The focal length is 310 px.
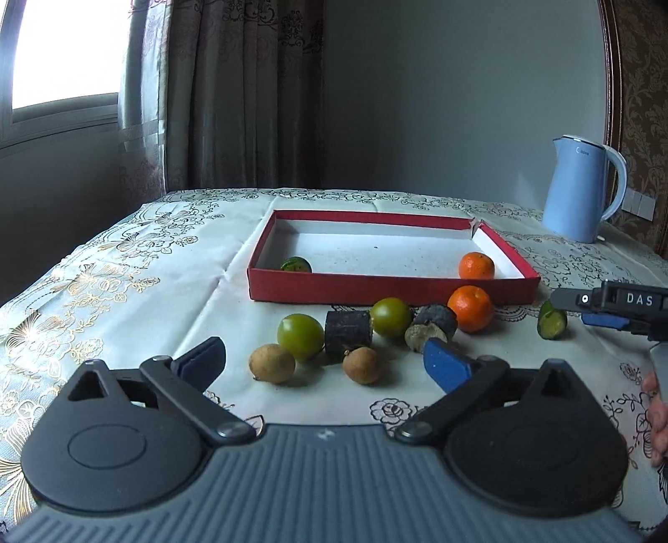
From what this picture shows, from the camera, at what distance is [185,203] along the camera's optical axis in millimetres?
562

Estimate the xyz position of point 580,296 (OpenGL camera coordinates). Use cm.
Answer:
(18.9, -2.3, -17.3)

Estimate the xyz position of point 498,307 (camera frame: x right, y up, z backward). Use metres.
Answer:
(0.179, -0.044, -0.285)

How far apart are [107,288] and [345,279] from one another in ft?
0.846

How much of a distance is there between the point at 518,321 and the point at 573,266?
0.792 ft

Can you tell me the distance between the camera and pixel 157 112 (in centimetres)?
60.9

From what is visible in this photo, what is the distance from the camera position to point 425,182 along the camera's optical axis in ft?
3.940

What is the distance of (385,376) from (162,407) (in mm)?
161

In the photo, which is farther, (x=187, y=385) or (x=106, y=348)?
(x=106, y=348)

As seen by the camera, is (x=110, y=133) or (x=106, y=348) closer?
(x=106, y=348)

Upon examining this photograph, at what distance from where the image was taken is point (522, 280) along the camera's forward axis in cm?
27.3

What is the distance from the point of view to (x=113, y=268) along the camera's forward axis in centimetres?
32.0

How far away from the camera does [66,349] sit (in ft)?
0.617

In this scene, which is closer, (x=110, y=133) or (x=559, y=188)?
(x=559, y=188)

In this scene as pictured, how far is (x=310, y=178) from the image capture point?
1.363 meters

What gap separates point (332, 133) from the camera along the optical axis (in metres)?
1.294

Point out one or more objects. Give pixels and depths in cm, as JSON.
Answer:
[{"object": "light blue kettle", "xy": [583, 194], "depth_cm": 47.8}, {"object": "red tray", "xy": [393, 288], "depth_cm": 27.2}, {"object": "orange", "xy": [476, 266], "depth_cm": 30.5}]

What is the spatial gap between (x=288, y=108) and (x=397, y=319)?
112.9 centimetres
